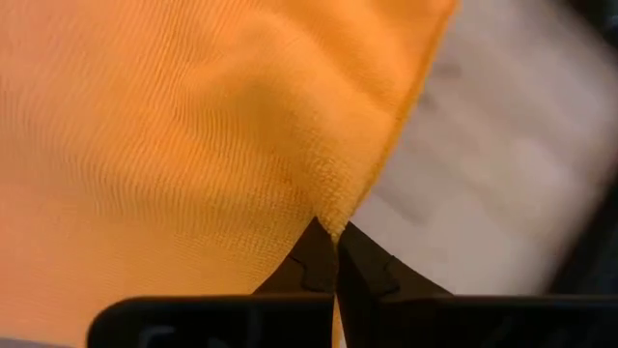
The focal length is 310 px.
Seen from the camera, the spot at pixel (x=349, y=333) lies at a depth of 82 mm.
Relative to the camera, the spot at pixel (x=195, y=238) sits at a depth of 133 mm.
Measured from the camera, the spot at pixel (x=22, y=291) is 122 mm away.
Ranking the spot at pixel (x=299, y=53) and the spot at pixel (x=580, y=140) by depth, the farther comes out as the spot at pixel (x=580, y=140).
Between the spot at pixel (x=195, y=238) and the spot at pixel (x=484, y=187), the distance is 145 mm.
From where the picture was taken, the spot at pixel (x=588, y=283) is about 175 mm away.
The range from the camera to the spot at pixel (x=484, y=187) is 163 mm.
